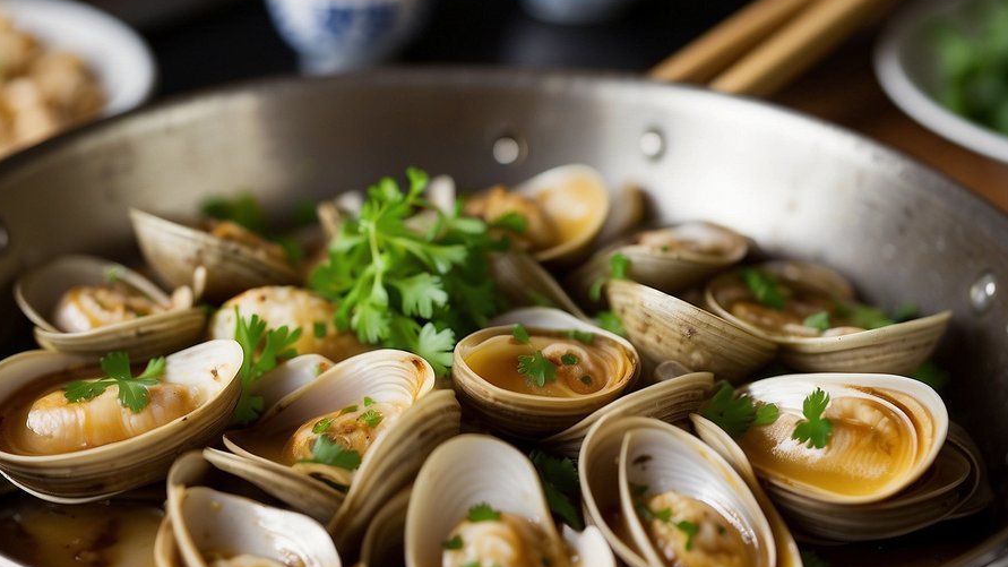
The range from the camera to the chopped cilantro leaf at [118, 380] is 50.1 cm.
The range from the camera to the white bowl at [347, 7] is 80.3 cm.
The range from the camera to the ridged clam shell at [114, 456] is 47.6 cm.
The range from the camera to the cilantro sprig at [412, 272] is 53.4 cm.
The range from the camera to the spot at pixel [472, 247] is 54.2 cm.
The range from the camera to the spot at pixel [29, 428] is 49.8 cm.
